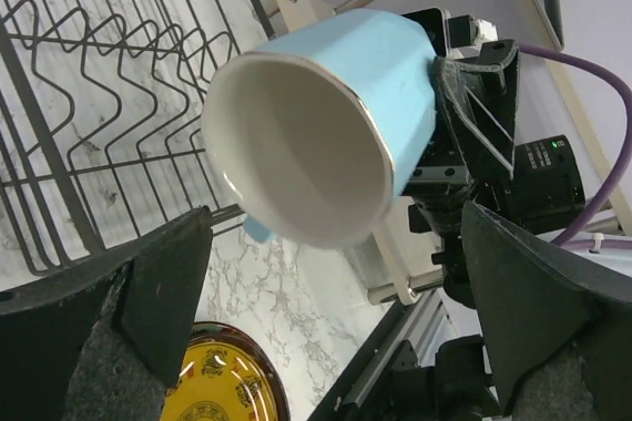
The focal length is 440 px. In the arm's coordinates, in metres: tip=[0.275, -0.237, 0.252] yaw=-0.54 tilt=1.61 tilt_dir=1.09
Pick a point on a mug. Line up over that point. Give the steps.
Mug: at (317, 121)
Where the gripper would land: (9, 364)
Gap right in the picture ≈ -0.005 m (measured parallel to the ground, though from here the point appears right of the landing spot)
Gap up in the picture ≈ 0.049 m
Picture right, in the arm's axes = (cos(yaw), sin(yaw)) = (cos(-0.54), sin(-0.54)) = (0.858, -0.514)
Picture up, in the arm's axes = (-sin(yaw), cos(yaw)) = (0.514, 0.858)
Move = gap right × picture right + gap up × picture up = -0.005 × (0.858, -0.514) + 0.049 × (0.514, 0.858) = (0.021, 0.045) m
New position = tip + move = (0.275, -0.237) + (0.021, 0.045) = (0.296, -0.192) m
Distance to move = √(0.021² + 0.045²) = 0.050 m
Already lined up (within 0.02 m)? 0.050 ≥ 0.02, so no
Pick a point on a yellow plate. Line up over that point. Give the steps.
Yellow plate: at (228, 387)
Where the gripper would land: (9, 364)
Gap right in the picture ≈ 0.150 m
Gap up in the picture ≈ 0.020 m (measured parallel to the ground, though from here the point appears below the landing spot)
Picture right, in the arm's axes = (cos(yaw), sin(yaw)) = (cos(-0.54), sin(-0.54)) = (0.858, -0.514)
Picture up, in the arm's axes = (-sin(yaw), cos(yaw)) = (0.514, 0.858)
Move = gap right × picture right + gap up × picture up = 0.150 × (0.858, -0.514) + 0.020 × (0.514, 0.858) = (0.139, -0.060) m
New position = tip + move = (0.275, -0.237) + (0.139, -0.060) = (0.414, -0.297) m
Distance to move = √(0.139² + (-0.060)²) = 0.151 m
Already lined up (within 0.02 m)? 0.151 ≥ 0.02, so no
